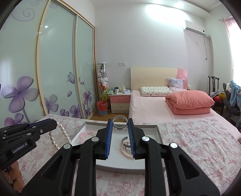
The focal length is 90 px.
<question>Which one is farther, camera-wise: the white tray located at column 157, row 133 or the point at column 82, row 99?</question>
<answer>The point at column 82, row 99</answer>
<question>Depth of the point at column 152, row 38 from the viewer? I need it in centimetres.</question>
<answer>About 184.0 centimetres</answer>
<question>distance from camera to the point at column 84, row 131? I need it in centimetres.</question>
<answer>About 38.6 centimetres</answer>
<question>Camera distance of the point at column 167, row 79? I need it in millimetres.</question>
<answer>About 2010 millimetres</answer>
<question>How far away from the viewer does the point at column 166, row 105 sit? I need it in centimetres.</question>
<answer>About 133.0 centimetres</answer>
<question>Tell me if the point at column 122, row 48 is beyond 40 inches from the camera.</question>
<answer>Yes</answer>
